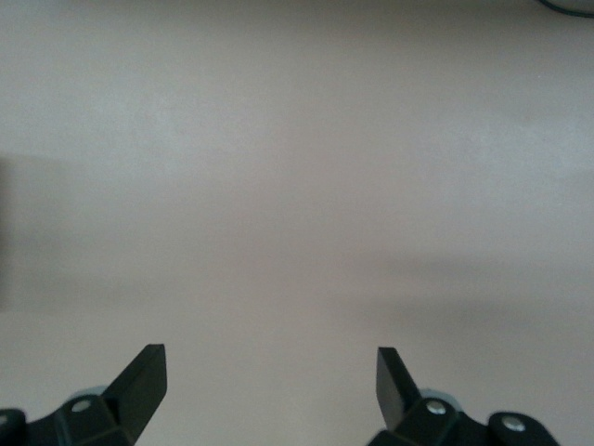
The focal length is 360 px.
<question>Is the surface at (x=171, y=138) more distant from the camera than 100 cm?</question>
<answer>No</answer>
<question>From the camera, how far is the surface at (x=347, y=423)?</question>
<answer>59.1 cm</answer>
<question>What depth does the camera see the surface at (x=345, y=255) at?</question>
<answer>55.9 cm</answer>
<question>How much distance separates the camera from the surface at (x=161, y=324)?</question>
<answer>57.9 cm</answer>
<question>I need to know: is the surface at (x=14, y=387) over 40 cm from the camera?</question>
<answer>Yes</answer>
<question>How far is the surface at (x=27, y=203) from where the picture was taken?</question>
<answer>56.1 cm</answer>
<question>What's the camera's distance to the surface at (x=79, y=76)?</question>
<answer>53.7 cm</answer>
